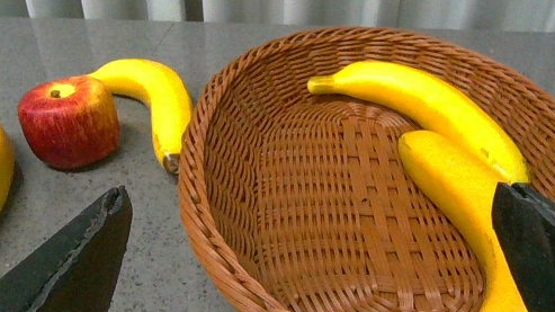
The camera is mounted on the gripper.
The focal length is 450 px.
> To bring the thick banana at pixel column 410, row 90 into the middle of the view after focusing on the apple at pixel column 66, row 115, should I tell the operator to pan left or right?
right
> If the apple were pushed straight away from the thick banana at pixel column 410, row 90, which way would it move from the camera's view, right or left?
left
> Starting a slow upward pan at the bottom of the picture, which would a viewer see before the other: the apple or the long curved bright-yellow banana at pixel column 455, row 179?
the long curved bright-yellow banana
